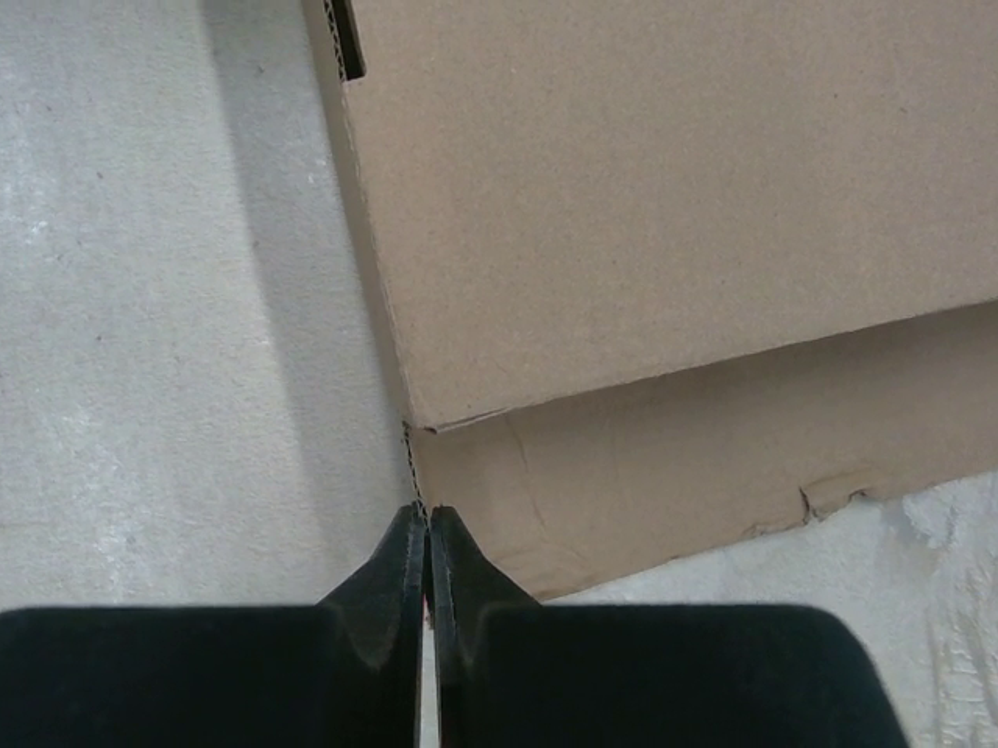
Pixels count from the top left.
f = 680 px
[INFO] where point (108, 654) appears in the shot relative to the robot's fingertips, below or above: below
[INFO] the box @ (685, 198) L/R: right
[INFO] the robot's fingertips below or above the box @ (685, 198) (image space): below
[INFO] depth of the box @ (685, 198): 12 centimetres
